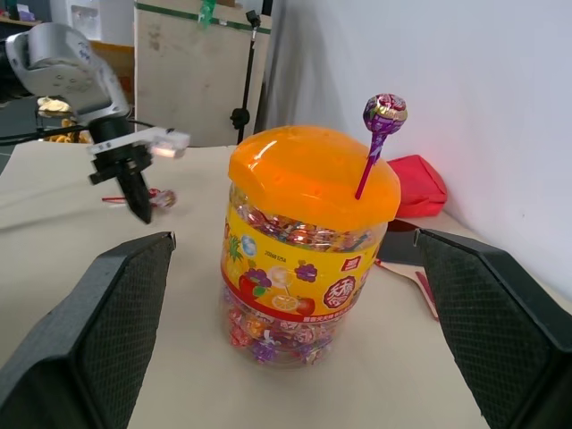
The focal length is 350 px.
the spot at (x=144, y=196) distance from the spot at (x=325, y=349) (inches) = 11.0
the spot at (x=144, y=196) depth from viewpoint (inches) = 17.2
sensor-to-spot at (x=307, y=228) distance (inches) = 10.2
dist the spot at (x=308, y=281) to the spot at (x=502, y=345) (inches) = 8.6
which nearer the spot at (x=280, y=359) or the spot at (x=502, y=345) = spot at (x=502, y=345)
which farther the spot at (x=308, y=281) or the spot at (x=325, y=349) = spot at (x=325, y=349)
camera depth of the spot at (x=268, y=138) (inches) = 11.6
